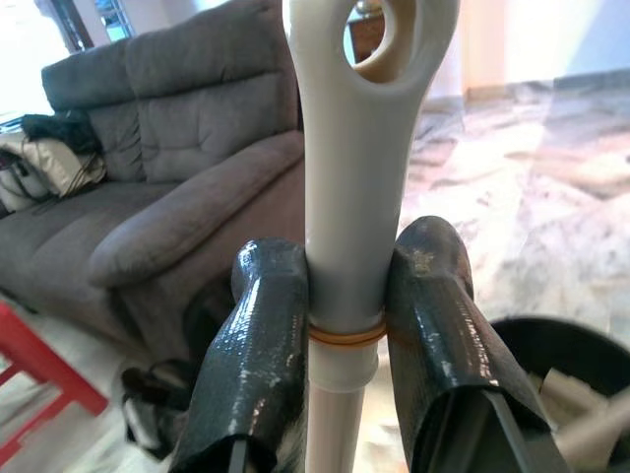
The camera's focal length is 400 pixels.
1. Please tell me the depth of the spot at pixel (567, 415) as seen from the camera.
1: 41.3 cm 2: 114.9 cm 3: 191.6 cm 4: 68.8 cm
4
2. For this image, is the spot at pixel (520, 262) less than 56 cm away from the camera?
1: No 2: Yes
1
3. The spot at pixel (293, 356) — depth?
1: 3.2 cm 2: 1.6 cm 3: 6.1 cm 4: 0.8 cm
3
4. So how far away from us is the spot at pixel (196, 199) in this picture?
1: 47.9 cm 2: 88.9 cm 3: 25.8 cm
2
